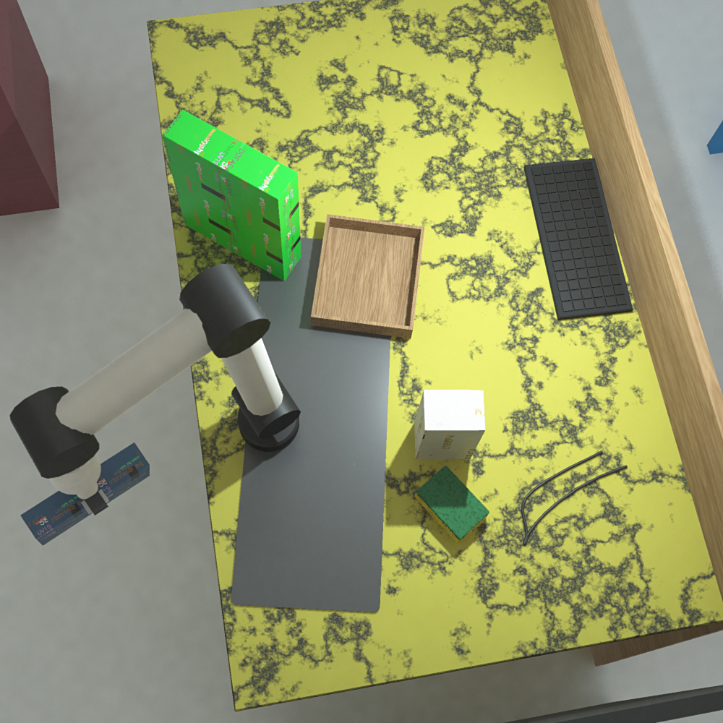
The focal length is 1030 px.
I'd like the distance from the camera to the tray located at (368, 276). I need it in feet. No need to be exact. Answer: Estimated at 6 feet.
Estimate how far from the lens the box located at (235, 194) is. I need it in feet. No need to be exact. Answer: Its depth is about 5 feet.
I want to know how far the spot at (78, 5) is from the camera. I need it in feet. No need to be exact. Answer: About 10 feet from the camera.
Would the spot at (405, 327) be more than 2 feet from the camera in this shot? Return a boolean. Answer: True
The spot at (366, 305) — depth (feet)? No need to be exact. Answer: Depth: 6 feet.
